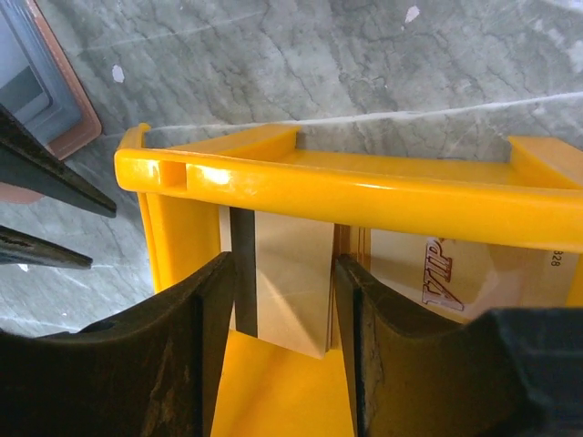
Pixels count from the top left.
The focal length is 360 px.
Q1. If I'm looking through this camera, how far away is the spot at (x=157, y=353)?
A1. 0.064 meters

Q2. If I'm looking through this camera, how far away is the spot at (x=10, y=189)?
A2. 0.175 meters

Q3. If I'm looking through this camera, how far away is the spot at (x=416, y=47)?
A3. 0.126 meters

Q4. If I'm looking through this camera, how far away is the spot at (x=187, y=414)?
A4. 0.079 meters

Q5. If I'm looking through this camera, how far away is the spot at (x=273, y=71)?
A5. 0.144 meters

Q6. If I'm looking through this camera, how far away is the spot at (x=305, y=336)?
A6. 0.161 meters

